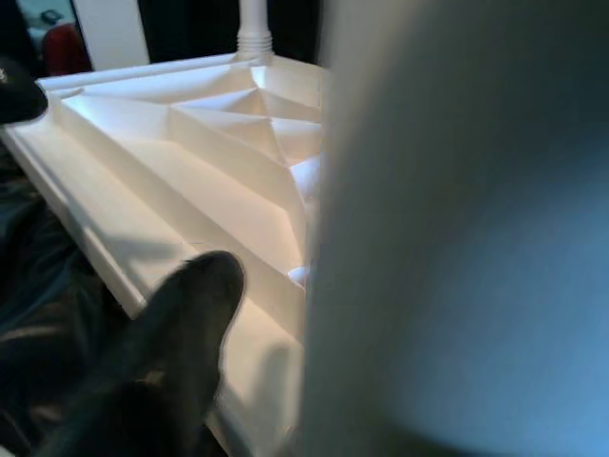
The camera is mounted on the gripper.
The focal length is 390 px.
Prompt: In this picture, how far from the camera is the point at [411, 129]? Tell me briefly.
Response: It's roughly 6.9 cm from the lens.

Prompt: Which lies at a shorter distance from the camera: the point at [382, 89] or the point at [543, 115]? Tell me briefly.
Response: The point at [543, 115], I think.

Prompt: Need depth of the point at [427, 92] from the camera. Tell me briefly.
Response: 6.6 cm, roughly.

Prompt: In this picture, how far from the camera is the point at [406, 221]? Tell me briefly.
Response: Roughly 4.8 cm.

Prompt: How far is the point at [539, 308] from where the picture was taken? Tell me briefly.
Response: Roughly 4.4 cm from the viewpoint.

Prompt: distance the point at [539, 308] and the point at [411, 129]
Tell me briefly.
Response: Approximately 3.8 cm.

Prompt: In three-dimensional space, how far apart are the point at [543, 115] and the point at [406, 221]? Tell me briefly.
Response: Best guess: 1.8 cm.

Prompt: Work out how far the point at [529, 65] is from the camera's viewpoint. Tell me briefly.
Response: I'd estimate 3.9 cm.

